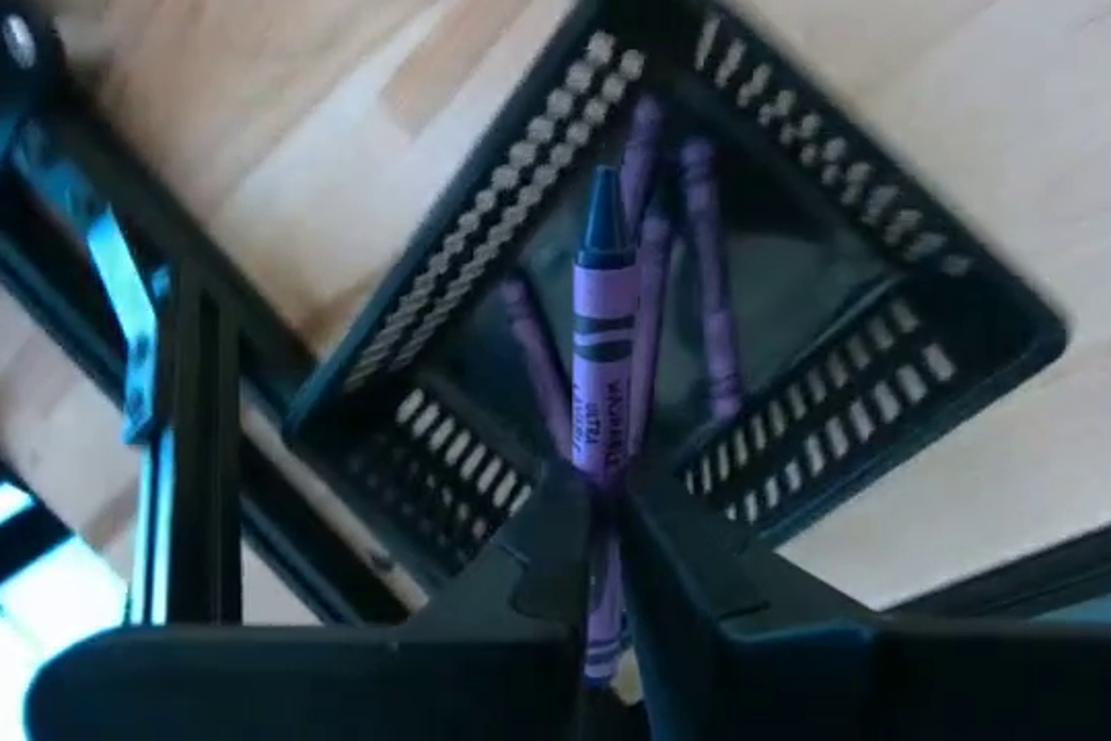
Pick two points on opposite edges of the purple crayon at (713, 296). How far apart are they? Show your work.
True span ~ 7.6 cm
Endpoints: (694, 138), (729, 416)
Span in pixels = sqrt((729 - 694)**2 + (416 - 138)**2) = 280 px
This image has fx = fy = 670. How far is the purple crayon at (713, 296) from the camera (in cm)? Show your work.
Depth = focal length * true span / span in pixels = 670 * 7.6 / 280 = 18.2 cm
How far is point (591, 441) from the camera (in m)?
0.094
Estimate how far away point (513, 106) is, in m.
0.136
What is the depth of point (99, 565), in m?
0.324
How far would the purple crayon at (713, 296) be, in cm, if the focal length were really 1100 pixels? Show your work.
Depth = focal length * true span / span in pixels = 1100 * 7.6 / 280 = 29.9 cm
